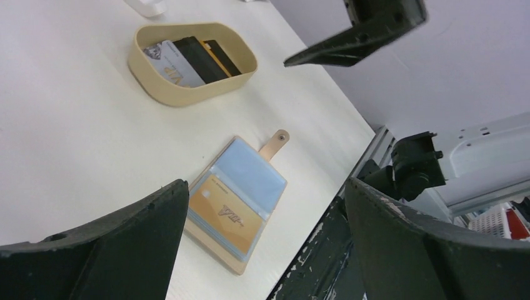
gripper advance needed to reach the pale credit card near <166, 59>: 24.1 cm
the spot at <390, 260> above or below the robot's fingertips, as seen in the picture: Below
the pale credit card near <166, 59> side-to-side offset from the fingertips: Left 13.3 cm
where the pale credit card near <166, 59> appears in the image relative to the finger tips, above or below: Above
